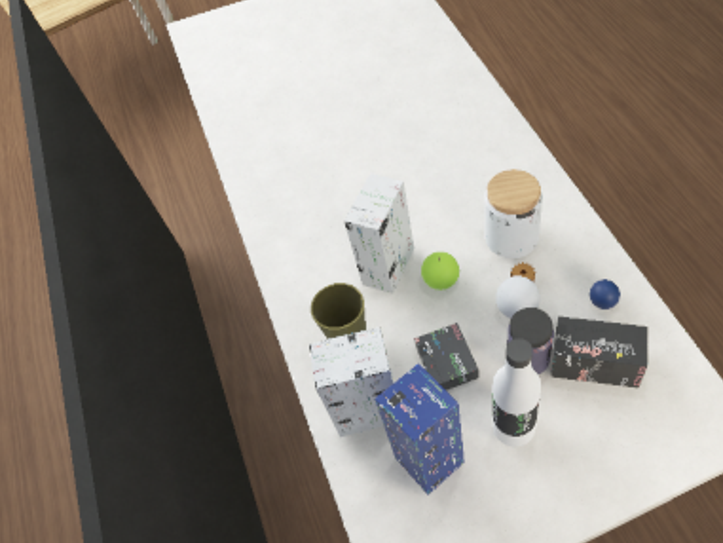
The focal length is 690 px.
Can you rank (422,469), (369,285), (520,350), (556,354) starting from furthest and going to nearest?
(369,285) → (556,354) → (422,469) → (520,350)

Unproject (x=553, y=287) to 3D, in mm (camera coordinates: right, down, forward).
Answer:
(305, 26, 1075)

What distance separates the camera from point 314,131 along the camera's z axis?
4.443ft

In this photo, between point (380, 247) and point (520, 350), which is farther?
point (380, 247)

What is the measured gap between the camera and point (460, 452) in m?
0.900

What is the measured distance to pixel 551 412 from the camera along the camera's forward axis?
960 millimetres

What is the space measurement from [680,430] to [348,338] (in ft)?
1.563

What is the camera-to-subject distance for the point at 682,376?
37.65 inches

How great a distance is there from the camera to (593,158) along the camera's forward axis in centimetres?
217.2

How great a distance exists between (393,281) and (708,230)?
4.260 feet

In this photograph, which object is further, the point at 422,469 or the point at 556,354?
the point at 556,354

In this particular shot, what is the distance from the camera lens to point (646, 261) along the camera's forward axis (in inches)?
75.81

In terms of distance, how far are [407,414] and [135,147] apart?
201.0 cm

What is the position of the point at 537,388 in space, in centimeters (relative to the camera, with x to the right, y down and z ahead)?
(21.6, 14.3, 82.9)

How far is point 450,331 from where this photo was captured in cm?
102.8

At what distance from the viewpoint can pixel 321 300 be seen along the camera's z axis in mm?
1029

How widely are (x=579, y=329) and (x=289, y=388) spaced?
1.085 m

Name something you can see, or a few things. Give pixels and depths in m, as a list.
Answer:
- jar (513, 213): 1.022 m
- box (600, 352): 0.923 m
